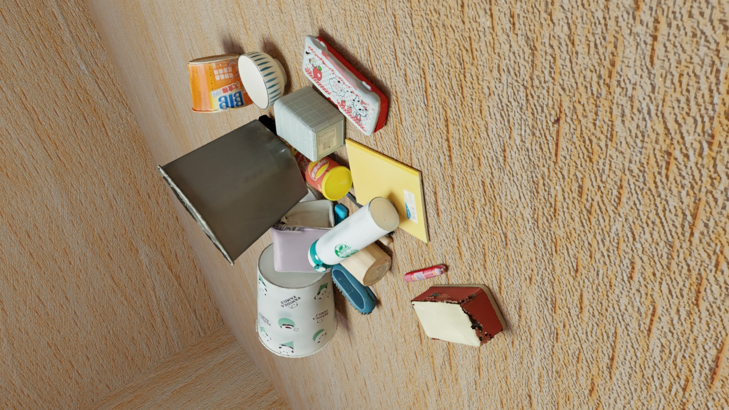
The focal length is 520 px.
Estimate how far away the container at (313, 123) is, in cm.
98.3
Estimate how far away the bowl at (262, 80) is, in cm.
107.7
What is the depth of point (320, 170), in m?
1.056
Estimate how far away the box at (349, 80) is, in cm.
86.7
